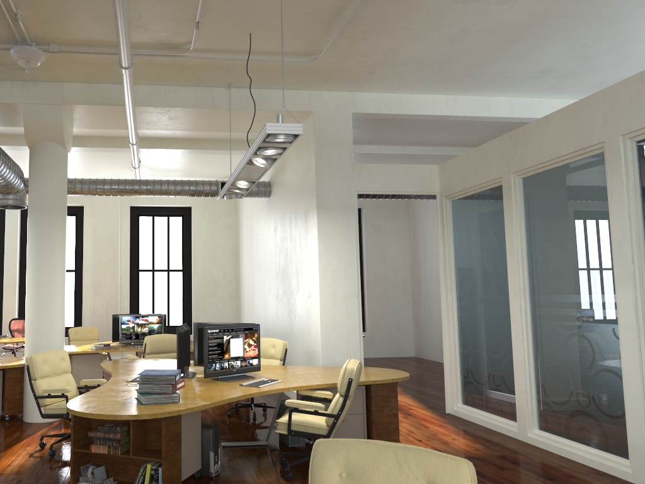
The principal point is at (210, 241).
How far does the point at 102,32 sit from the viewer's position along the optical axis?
6.02 m

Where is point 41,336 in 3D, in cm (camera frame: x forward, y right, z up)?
(731, -221, -123)

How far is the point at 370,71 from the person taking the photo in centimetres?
714

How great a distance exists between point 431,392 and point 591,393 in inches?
162

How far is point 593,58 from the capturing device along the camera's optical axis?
6.81m

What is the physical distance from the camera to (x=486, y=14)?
5720mm

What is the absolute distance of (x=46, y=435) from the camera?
19.5ft

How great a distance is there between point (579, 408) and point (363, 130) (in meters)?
5.63

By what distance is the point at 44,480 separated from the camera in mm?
4896

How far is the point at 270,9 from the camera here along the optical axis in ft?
18.3

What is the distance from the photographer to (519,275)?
20.3ft

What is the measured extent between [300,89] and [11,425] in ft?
19.2

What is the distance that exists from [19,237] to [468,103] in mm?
10604

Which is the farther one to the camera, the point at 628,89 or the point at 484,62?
the point at 484,62

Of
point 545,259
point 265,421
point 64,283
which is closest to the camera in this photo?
point 545,259

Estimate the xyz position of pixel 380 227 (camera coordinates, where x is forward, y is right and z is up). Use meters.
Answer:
(14.94, 4.54, 0.40)

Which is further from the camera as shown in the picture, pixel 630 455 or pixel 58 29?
pixel 58 29

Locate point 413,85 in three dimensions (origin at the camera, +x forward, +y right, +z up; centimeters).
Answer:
(761, 276, 213)

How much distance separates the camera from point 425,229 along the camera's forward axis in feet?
46.4

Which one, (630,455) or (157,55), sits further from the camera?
(157,55)

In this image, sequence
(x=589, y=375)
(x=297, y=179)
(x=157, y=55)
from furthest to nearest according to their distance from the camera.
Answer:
1. (x=297, y=179)
2. (x=157, y=55)
3. (x=589, y=375)

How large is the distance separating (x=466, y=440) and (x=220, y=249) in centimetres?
888

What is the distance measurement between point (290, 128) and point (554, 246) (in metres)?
3.27
